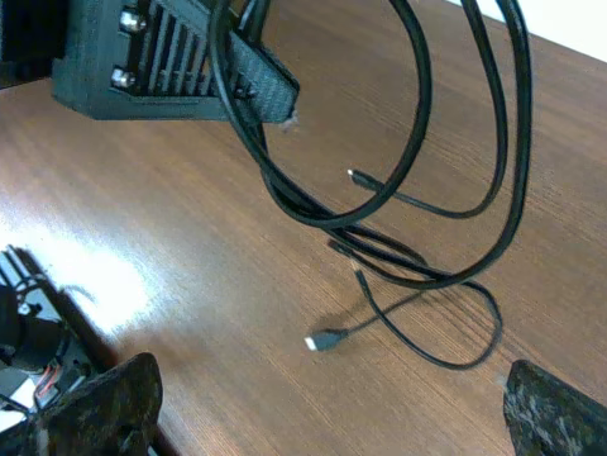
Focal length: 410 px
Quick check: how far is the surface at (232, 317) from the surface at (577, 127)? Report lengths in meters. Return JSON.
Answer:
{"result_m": 0.506}
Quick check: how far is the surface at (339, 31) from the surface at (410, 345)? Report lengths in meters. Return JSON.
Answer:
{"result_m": 0.521}
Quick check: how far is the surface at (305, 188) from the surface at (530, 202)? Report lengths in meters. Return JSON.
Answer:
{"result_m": 0.291}
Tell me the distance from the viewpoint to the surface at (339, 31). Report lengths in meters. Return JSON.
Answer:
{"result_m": 0.686}
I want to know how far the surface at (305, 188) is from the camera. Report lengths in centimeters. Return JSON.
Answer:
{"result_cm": 57.6}
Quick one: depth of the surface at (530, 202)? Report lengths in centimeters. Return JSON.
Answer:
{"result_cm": 48.0}
